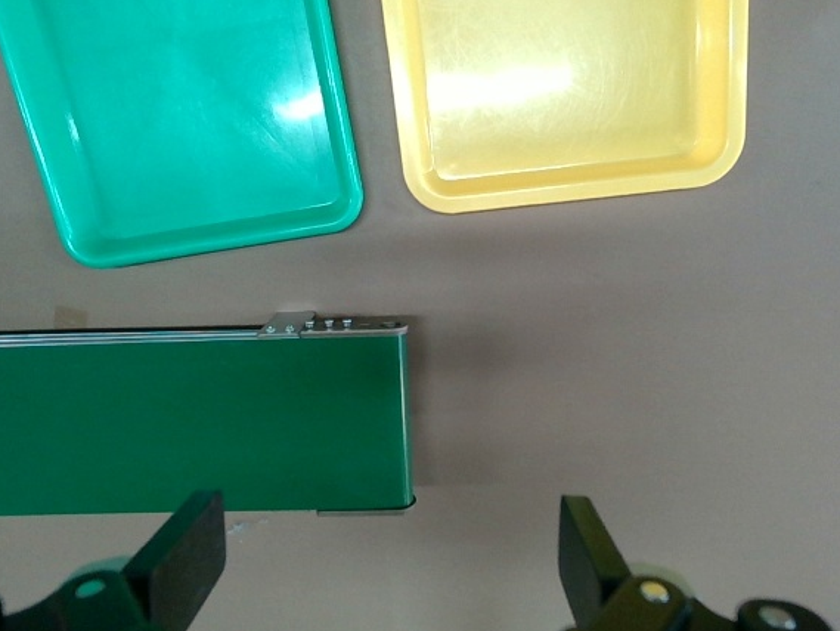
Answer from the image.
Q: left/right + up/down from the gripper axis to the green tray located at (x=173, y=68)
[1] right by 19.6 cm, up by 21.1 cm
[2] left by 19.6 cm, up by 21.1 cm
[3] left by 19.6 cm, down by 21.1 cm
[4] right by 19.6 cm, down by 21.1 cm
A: 2
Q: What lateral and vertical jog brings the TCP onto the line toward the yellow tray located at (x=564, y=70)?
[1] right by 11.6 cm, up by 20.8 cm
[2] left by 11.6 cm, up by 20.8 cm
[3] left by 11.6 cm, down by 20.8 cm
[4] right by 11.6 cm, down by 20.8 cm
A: 1
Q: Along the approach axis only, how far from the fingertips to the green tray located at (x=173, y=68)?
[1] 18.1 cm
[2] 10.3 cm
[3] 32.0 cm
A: 3
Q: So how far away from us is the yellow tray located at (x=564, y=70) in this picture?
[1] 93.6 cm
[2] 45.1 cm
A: 2
